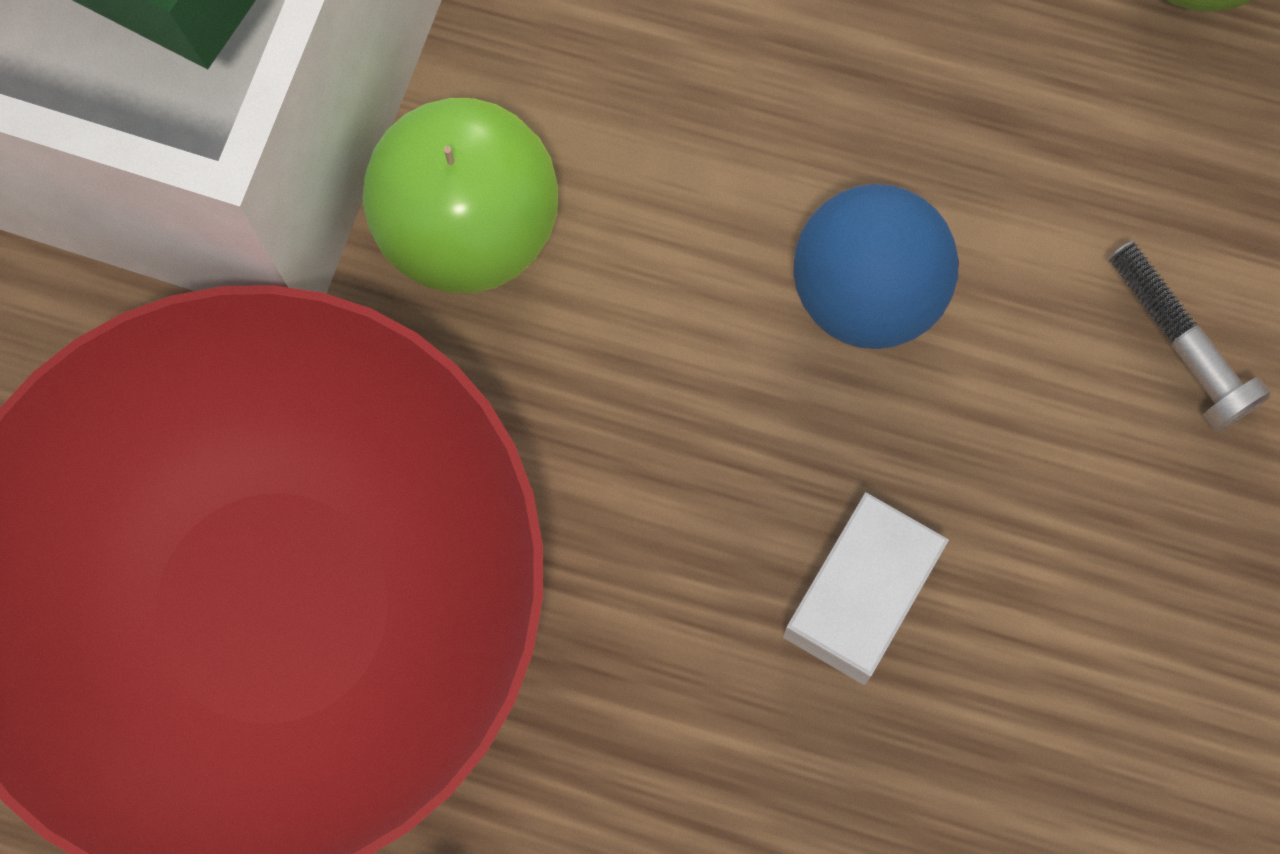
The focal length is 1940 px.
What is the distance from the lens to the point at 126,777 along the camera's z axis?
63.8 centimetres

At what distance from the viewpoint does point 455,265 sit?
25.81 inches

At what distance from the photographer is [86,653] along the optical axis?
0.657m

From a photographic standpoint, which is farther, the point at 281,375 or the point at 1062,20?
the point at 1062,20

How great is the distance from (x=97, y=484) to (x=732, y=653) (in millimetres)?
225

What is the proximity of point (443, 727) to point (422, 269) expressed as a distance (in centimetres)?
15.4

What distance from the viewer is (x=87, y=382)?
25.51 inches

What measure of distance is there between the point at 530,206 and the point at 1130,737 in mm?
271

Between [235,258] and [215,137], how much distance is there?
93 mm

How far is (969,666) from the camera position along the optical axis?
2.174ft

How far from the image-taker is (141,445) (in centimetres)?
66.9

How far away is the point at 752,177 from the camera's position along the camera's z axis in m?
0.710

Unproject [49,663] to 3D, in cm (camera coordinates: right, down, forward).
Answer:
(-19.7, 7.9, 64.7)

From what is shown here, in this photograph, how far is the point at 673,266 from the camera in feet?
2.303

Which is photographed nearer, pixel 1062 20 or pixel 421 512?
pixel 421 512

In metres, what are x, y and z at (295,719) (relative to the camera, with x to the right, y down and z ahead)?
(-0.117, 0.099, 0.658)

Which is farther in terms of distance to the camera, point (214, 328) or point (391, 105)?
point (391, 105)
